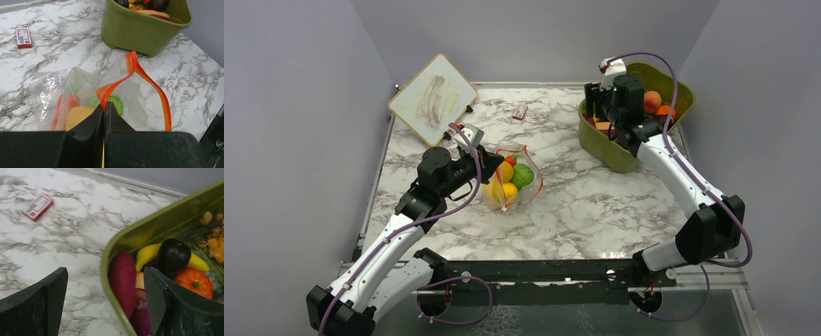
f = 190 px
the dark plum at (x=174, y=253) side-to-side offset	4.6 inches right
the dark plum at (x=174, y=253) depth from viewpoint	13.5 inches
